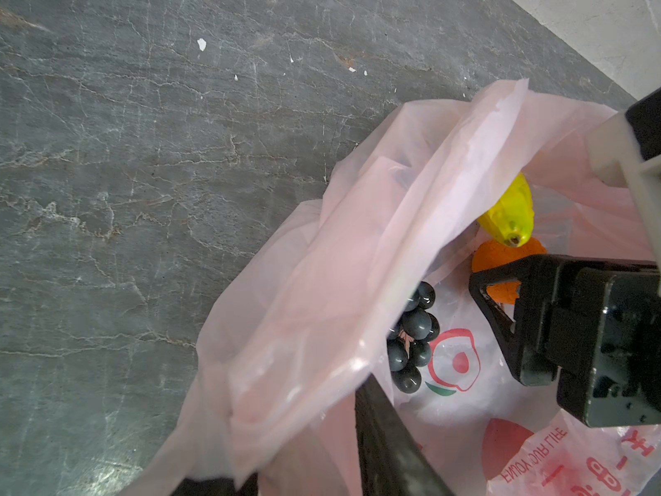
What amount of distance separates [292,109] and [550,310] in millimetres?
207

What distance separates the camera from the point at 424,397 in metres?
0.209

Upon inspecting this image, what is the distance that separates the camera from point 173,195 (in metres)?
0.172

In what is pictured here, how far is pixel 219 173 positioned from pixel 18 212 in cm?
10.8

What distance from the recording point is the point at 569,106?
15.7 cm

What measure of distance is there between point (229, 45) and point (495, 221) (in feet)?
0.739

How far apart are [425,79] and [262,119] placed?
0.610ft

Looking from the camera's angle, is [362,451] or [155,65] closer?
[362,451]

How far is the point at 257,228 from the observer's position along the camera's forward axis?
0.189m

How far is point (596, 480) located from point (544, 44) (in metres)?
0.486

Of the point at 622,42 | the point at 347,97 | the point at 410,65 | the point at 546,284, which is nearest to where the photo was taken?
the point at 546,284

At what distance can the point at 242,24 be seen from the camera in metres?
0.220

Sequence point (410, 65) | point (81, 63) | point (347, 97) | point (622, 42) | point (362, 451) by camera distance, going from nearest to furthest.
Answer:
point (362, 451)
point (81, 63)
point (347, 97)
point (410, 65)
point (622, 42)

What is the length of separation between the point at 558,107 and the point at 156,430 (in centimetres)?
26.8

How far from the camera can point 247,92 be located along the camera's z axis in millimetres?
208

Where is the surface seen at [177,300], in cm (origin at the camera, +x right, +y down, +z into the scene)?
(-9.2, 2.9, 16.1)

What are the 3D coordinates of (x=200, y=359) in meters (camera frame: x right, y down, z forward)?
(-0.074, 0.059, 0.156)

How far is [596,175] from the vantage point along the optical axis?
160 millimetres

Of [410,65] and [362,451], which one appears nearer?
[362,451]

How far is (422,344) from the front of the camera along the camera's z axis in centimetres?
19.6

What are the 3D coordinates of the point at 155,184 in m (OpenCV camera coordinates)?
(-0.112, -0.038, 0.169)

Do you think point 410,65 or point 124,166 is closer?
point 124,166

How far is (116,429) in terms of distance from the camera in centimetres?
13.8
